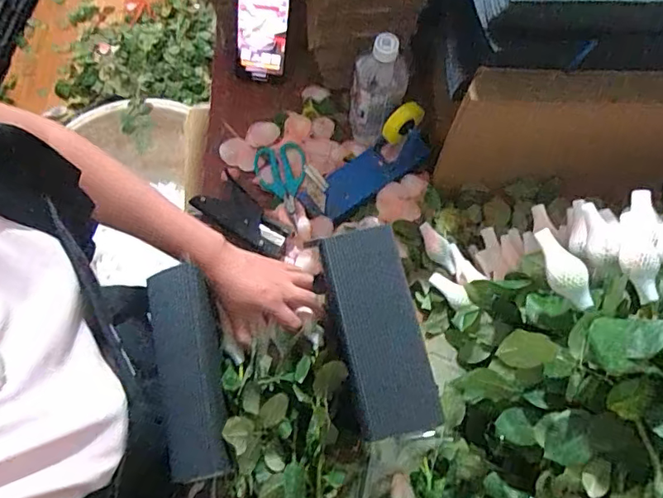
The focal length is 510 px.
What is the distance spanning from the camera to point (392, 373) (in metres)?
0.526

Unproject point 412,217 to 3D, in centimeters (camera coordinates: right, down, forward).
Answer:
(11.9, -4.7, 75.8)

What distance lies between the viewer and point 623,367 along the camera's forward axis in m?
0.446

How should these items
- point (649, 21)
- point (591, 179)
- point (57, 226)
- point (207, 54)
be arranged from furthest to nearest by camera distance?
1. point (207, 54)
2. point (591, 179)
3. point (649, 21)
4. point (57, 226)

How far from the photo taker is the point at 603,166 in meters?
0.706

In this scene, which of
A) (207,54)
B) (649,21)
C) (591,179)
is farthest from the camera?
(207,54)

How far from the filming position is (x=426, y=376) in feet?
1.706

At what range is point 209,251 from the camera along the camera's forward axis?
608 millimetres

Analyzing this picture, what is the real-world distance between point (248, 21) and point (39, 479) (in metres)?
0.674

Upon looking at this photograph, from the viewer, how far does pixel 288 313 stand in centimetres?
62.7

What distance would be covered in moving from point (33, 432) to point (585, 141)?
2.187 feet

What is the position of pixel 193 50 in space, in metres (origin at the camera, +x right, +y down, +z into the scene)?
(-0.479, -0.688, 1.778)

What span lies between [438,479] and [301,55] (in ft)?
2.048

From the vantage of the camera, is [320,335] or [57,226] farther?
[320,335]

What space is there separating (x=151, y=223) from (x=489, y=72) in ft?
1.394

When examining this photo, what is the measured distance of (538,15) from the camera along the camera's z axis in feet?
1.632

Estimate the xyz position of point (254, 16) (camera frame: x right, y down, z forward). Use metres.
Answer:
(-0.112, -0.336, 0.745)

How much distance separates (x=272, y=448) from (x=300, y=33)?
574mm

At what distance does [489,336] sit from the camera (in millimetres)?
619

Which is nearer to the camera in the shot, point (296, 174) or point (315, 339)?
point (315, 339)

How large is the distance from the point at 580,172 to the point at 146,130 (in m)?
1.066

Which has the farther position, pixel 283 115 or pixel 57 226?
pixel 283 115

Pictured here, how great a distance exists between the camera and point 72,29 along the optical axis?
6.165ft
